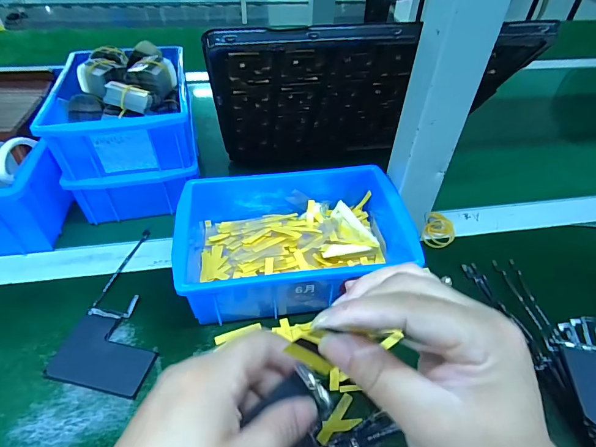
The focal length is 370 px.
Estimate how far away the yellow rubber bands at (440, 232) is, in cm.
40.5
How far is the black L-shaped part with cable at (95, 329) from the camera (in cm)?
33.2
